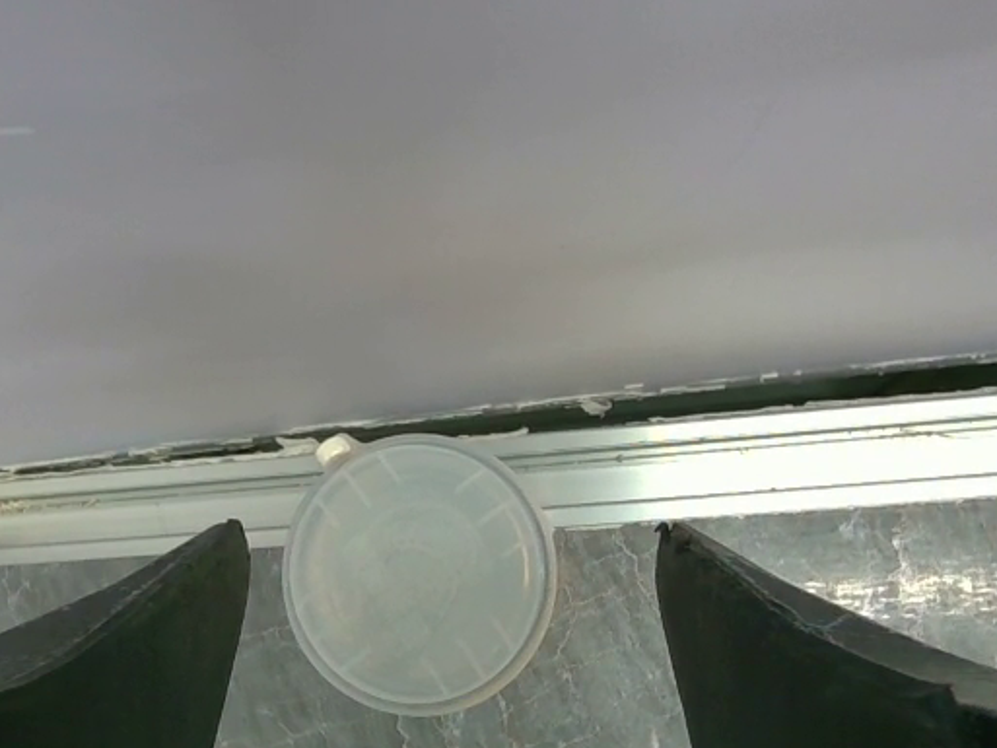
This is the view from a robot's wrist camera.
- 2.9 centimeters wide hole, the pale-lidded can pass or not
True or false?
- false
- Of the two, the aluminium rail and the pale-lidded can, which one is farther back? Answer in a sentence.
- Comparing the aluminium rail with the pale-lidded can, the object at greater depth is the aluminium rail.
